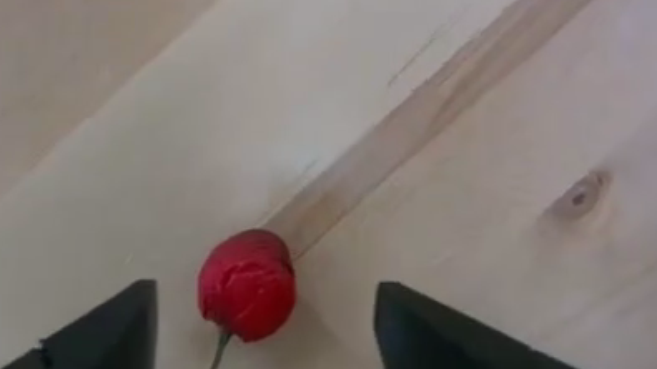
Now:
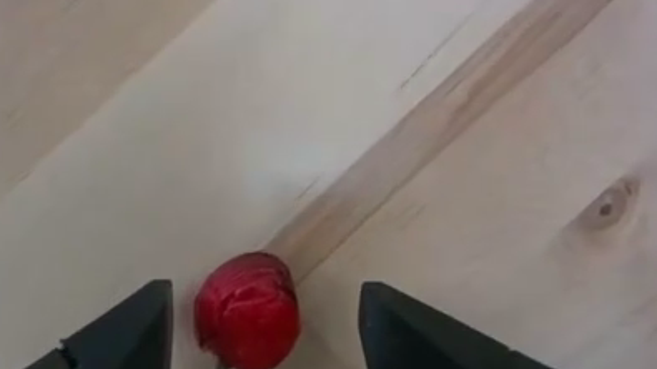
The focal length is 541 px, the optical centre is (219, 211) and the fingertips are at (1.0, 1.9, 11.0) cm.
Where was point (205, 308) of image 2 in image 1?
[209, 279]
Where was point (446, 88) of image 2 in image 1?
[433, 84]
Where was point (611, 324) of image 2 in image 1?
[584, 307]
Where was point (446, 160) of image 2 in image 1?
[433, 149]
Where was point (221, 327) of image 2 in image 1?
[223, 297]
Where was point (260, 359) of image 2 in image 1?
[259, 327]
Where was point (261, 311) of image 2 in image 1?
[261, 283]
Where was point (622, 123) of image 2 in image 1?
[595, 120]
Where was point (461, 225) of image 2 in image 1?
[446, 209]
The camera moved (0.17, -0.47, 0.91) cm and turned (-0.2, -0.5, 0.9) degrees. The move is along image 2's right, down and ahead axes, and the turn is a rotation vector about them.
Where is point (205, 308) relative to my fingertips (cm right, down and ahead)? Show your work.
Match in image 1: (209, 279)
Lens distortion: small
Without the rotation = (209, 279) rotated by (0.2, 0.5, -0.9) degrees = (215, 277)
Disparity in y = 277 - 308 = -31 px
Pixels from centre = 277 - 211 = 66 px
Depth = (focal length * move down - pixels from centre * move ahead) / disparity = (541 * (-0.47) - 66 * 0.91) / (-31) = (-254.27 - 60.06) / (-31) = -314.33 / (-31) = 10.1 cm
Right of the camera = (x - centre x) * depth / focal length = (205 - 219) * 10.1 / 541 = -0.3 cm
Down from the camera = (y - centre y) * depth / focal length = (308 - 211) * 10.1 / 541 = 1.8 cm
Offset = (right, down, depth) - fingertips = (-0.3, 1.8, 10.1) - (1.0, 1.9, 11.0) = (-1.3, -0.1, -0.9) cm
Between the fingers? yes
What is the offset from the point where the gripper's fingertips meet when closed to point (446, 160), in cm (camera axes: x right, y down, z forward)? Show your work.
Match in image 1: (433, 149)
Lens distortion: small
Without the rotation = (433, 149) rotated by (0.2, 0.5, -0.9) degrees = (438, 143)
Disparity in y = 143 - 160 = -17 px
Pixels from centre = 143 - 211 = -68 px
Depth = (focal length * move down - pixels from centre * move ahead) / disparity = (541 * (-0.47) - (-68) * 0.91) / (-17) = (-254.27 - (-61.88)) / (-17) = -192.39 / (-17) = 11.3 cm
Right of the camera = (x - centre x) * depth / focal length = (446 - 219) * 11.3 / 541 = 4.7 cm
Down from the camera = (y - centre y) * depth / focal length = (160 - 211) * 11.3 / 541 = -1.1 cm
Offset = (right, down, depth) - fingertips = (4.7, -1.1, 11.3) - (1.0, 1.9, 11.0) = (3.7, -3.0, 0.3) cm
Between the fingers? no
